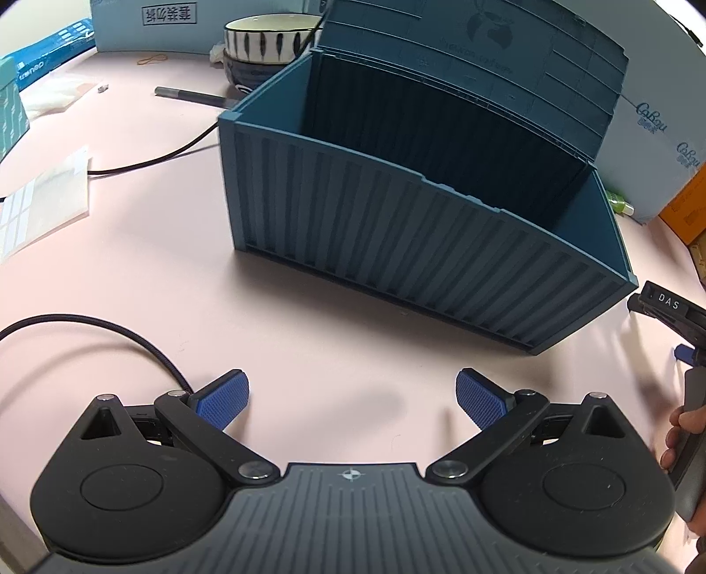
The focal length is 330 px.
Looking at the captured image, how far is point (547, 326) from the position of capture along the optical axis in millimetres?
173

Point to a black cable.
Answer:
(145, 164)

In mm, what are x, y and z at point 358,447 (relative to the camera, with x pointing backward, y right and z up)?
(-160, 3, -79)

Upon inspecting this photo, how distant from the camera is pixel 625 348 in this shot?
0.206m

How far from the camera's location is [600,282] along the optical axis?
0.133 m

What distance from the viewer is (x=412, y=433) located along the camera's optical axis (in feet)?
0.544

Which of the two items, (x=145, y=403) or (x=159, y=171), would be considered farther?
(x=159, y=171)

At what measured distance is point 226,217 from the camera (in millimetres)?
208

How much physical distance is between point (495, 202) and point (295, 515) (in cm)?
26.9

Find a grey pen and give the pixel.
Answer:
(194, 95)

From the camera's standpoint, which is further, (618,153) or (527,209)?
(618,153)

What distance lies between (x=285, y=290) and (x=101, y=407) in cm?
12.8

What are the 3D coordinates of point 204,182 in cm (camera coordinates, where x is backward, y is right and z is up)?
(-21.9, -10.9, 8.4)

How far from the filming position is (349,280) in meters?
0.195

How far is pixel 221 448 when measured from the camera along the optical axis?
0.067 m

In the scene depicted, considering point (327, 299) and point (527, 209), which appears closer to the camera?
point (327, 299)

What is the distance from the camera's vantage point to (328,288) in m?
0.195

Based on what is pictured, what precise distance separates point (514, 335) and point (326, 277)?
0.124 meters

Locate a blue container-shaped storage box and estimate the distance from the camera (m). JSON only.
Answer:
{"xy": [396, 229], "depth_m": 0.151}

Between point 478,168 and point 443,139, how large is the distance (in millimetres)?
37
